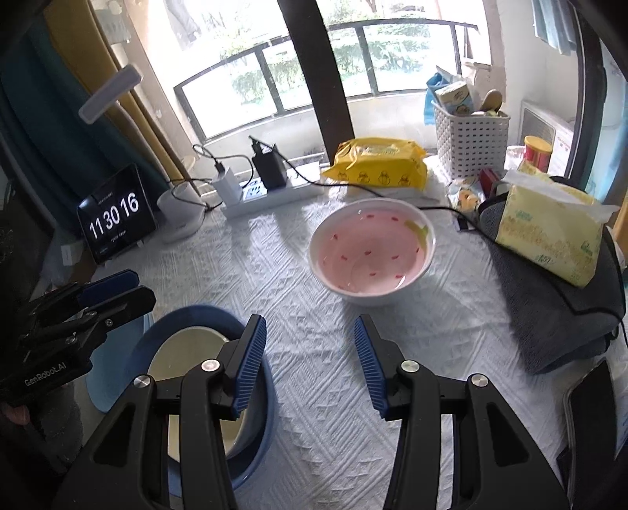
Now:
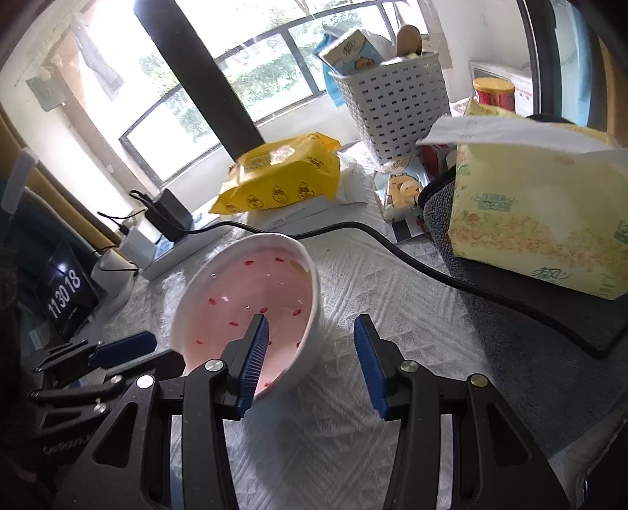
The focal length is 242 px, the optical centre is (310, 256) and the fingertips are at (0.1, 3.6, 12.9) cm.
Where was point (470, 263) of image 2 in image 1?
[502, 248]
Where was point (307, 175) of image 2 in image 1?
[410, 171]
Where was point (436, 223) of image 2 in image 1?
[488, 222]
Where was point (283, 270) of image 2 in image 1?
[395, 226]
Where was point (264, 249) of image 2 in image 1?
[386, 210]
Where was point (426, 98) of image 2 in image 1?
[494, 144]
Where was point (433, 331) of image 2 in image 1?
[478, 284]
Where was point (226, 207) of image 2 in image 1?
[338, 174]
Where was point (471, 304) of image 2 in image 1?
[501, 272]
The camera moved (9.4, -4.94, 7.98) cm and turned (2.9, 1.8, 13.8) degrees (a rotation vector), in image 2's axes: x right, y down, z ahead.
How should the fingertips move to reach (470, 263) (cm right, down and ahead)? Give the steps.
Same point in image 1: (502, 248)
Lens distortion: too large to triangulate
Depth by eye ≈ 12.0 cm
Right of the camera ≈ 9.4 cm
Down from the camera ≈ 0.4 cm
From the fingertips = (right, down, depth) - fingertips = (9.4, 0.4, 12.0) - (0.1, 3.6, 12.9) = (9.3, -3.2, -0.9) cm
Between the fingers? no
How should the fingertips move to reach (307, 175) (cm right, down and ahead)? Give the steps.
Same point in image 1: (410, 171)
Lens distortion: too large to triangulate
Depth by eye ≈ 21.4 cm
Right of the camera ≈ -0.2 cm
Down from the camera ≈ -7.5 cm
From the fingertips = (right, down, depth) - fingertips = (-0.2, -7.5, 21.4) - (0.1, 3.6, 12.9) = (-0.3, -11.1, 8.5) cm
Between the fingers? no
